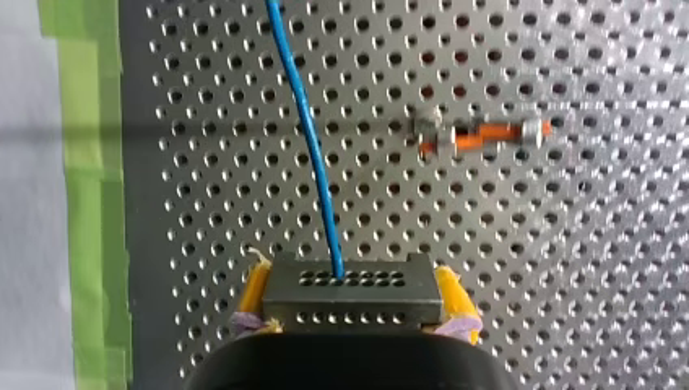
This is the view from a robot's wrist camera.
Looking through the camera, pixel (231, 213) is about 13 in away.
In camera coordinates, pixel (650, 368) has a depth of 13 in.
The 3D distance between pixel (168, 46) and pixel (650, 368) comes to 15 in.
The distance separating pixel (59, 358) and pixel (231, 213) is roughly 7 in.
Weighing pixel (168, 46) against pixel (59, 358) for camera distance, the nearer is pixel (168, 46).
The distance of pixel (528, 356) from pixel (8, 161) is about 15 in.
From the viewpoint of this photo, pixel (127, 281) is 13 in away.
